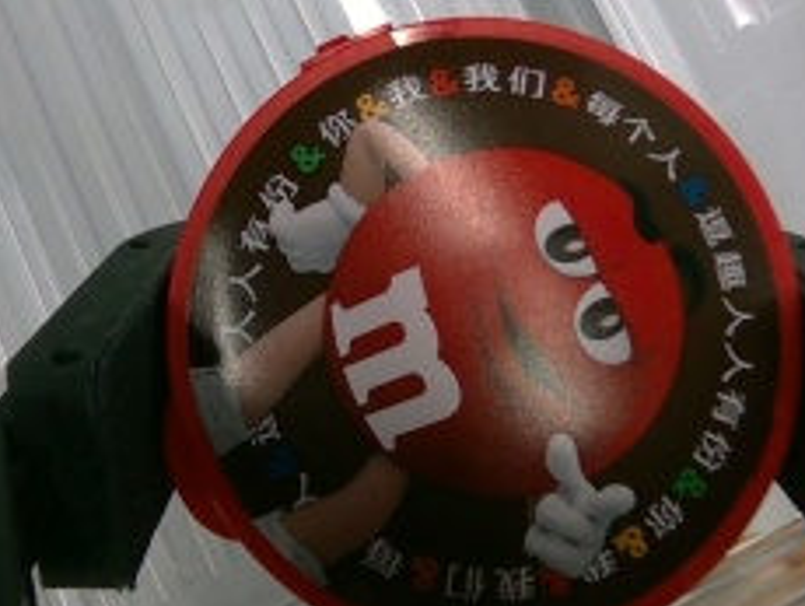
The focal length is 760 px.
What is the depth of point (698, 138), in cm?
7.0
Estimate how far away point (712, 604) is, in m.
0.120
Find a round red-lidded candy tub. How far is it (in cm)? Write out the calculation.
Location: (484, 327)
Endpoints: (169, 327), (796, 327)
Size in the image = 796 − 169 = 627 px
True size ≈ 5.6 cm
Distance from the camera = focal length × true size / size in the image = 760 × 5.6 / 627 = 6.8 cm
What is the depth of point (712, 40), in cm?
16.4
